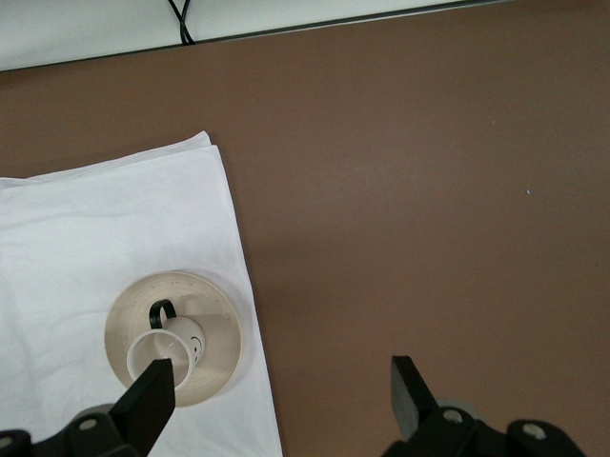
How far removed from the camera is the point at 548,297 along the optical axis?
604 mm

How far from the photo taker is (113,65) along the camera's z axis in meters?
0.604

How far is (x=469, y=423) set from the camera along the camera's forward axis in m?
0.101

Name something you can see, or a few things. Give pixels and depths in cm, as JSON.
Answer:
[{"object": "mug", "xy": [152, 351], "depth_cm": 60.5}, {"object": "plate", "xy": [216, 320], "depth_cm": 61.3}]

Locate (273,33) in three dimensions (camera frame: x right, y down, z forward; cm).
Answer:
(-5.6, -31.9, 59.5)

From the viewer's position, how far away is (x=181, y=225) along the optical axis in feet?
2.006

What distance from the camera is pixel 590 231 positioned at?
59.7 cm

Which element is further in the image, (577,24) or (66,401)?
(66,401)

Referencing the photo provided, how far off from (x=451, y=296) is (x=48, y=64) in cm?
77.3

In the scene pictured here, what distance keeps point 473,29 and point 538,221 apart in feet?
1.075

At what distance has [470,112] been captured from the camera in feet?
1.947

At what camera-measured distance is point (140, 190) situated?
0.612 m

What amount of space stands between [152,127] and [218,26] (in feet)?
0.641

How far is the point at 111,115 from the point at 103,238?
0.205 meters

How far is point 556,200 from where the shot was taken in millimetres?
596

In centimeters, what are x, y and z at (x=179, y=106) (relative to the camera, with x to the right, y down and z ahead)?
(-21.0, -20.4, 60.5)

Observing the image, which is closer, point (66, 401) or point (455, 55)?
point (455, 55)
